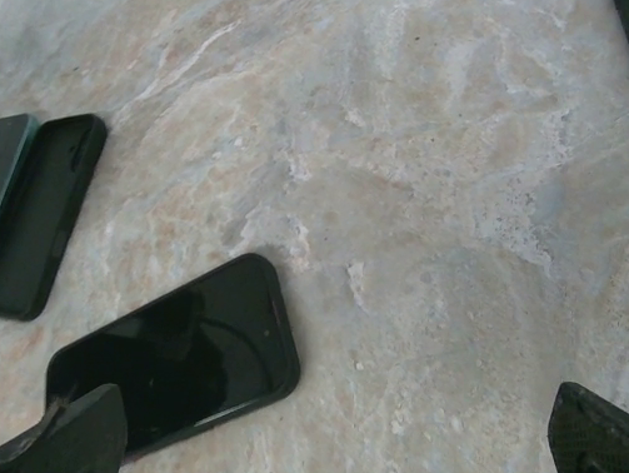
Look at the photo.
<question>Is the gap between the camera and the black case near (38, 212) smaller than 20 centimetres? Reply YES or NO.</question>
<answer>NO</answer>
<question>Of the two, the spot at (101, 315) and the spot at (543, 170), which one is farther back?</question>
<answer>spot at (101, 315)</answer>
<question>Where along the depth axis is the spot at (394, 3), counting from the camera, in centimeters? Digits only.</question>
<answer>28.4</answer>
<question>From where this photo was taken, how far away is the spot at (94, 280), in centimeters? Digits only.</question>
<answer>30.3</answer>
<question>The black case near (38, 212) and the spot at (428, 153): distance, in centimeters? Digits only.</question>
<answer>27.3</answer>
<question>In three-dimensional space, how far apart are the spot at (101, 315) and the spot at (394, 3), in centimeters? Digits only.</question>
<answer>25.1</answer>
